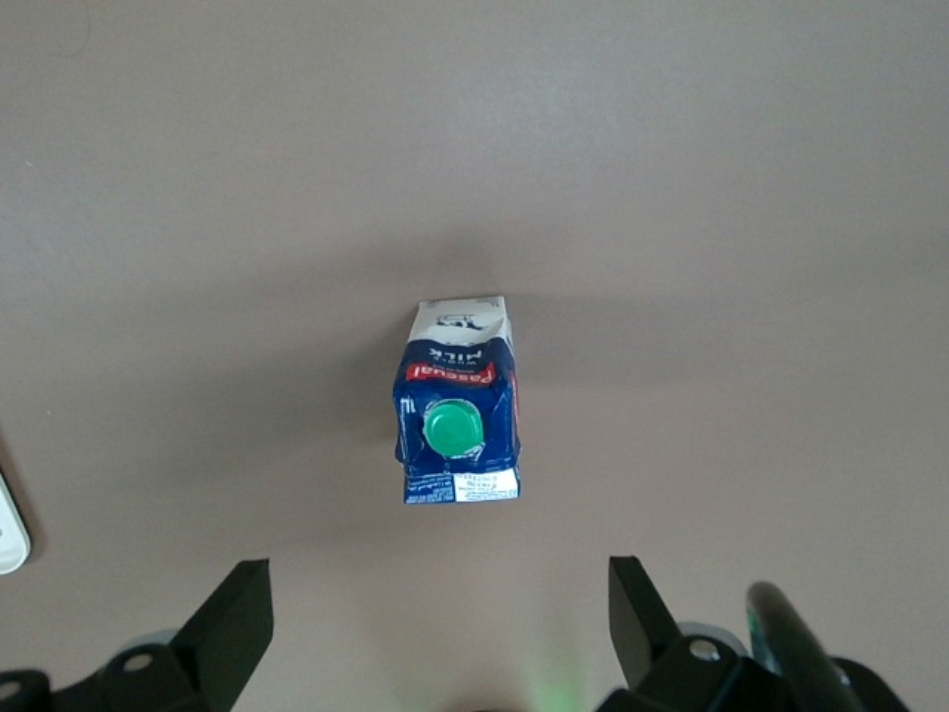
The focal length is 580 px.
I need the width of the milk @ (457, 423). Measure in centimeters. 7.0 cm
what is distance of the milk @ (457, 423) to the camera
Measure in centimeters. 31.9 cm
